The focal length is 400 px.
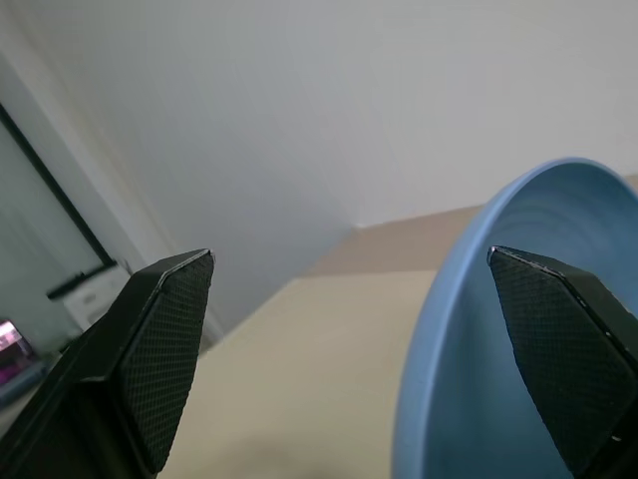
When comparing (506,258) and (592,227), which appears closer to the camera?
(506,258)

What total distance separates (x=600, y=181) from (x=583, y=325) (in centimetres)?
9.4

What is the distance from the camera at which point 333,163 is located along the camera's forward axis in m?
0.794

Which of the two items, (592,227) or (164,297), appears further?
(592,227)

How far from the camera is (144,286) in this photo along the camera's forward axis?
0.235ft

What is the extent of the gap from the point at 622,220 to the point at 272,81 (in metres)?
0.731

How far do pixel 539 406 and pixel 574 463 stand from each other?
12 millimetres

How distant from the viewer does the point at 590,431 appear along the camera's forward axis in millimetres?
65

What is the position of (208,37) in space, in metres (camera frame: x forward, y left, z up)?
(0.795, 0.214, 0.412)

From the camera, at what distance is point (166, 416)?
0.072 meters

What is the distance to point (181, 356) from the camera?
79 mm

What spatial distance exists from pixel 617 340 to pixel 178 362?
7.6 cm

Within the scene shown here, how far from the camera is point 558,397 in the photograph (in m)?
0.074

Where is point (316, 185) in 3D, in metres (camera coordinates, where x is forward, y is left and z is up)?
(0.836, -0.006, 0.116)

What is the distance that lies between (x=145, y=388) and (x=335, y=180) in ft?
2.506

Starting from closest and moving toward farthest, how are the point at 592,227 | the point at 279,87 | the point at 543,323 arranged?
the point at 543,323 → the point at 592,227 → the point at 279,87

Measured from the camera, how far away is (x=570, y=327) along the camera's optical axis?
0.070 metres

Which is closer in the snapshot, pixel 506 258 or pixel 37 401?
pixel 37 401

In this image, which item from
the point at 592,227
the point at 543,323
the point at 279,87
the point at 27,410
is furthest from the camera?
the point at 279,87

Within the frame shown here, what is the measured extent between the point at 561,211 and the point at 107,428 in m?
0.150

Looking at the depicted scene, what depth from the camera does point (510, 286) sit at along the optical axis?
3.62 inches

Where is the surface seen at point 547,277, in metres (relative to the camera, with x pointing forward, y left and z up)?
(0.077, -0.046, -0.008)

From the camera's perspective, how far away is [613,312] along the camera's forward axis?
0.066 metres
